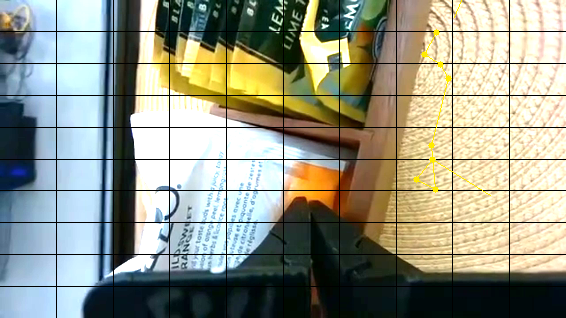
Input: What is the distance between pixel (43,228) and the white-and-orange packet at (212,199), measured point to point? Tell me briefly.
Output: They're about 227.7 centimetres apart.
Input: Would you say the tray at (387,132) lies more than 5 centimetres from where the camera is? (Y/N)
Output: Y
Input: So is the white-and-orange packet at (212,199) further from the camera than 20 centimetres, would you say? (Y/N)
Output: N
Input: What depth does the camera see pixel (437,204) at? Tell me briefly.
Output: I'd estimate 12.9 centimetres.
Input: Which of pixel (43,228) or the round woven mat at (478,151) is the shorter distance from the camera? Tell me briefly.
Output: Closer: the round woven mat at (478,151)
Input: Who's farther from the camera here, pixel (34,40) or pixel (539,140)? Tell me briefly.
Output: Pixel (34,40), by depth.
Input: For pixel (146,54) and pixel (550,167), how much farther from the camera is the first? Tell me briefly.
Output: 9.9 centimetres behind.
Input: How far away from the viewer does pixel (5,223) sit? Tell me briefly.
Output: I'd say 192.0 centimetres.
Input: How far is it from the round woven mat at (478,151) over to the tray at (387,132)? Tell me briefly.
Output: approx 5.2 centimetres
